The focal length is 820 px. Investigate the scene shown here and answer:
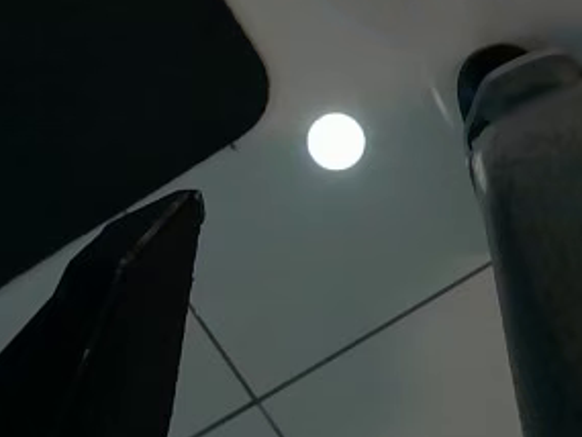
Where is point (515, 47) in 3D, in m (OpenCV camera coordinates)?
(0.156, -0.118, 0.550)

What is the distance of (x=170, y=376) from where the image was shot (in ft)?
0.342

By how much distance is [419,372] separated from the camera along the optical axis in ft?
2.083

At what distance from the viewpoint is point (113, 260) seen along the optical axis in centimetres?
8.9

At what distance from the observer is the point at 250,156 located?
601 mm

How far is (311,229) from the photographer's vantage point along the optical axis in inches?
24.16

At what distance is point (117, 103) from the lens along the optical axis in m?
0.588

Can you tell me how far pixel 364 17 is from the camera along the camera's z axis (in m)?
0.565

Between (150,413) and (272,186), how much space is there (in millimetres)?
513

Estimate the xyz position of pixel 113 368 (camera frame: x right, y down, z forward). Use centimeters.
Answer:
(-1.7, 1.4, 8.4)

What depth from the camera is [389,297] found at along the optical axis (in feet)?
2.043

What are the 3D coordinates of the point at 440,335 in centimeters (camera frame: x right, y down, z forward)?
(11.3, 8.8, 62.4)

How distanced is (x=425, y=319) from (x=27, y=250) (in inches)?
11.66

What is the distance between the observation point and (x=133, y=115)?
0.589 metres
